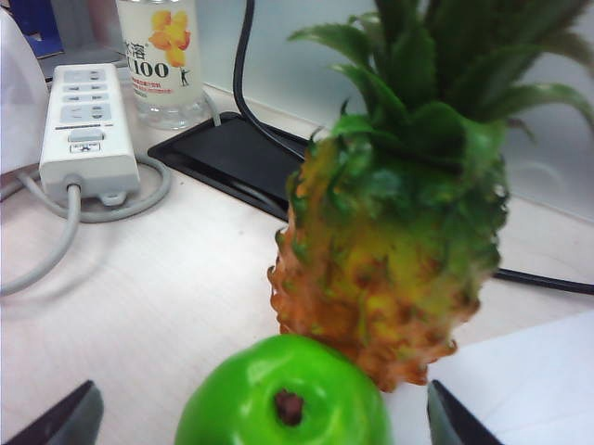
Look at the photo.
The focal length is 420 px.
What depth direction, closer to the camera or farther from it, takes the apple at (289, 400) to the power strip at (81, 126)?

farther

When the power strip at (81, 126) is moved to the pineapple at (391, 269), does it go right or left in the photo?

right

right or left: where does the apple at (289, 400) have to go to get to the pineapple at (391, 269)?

right

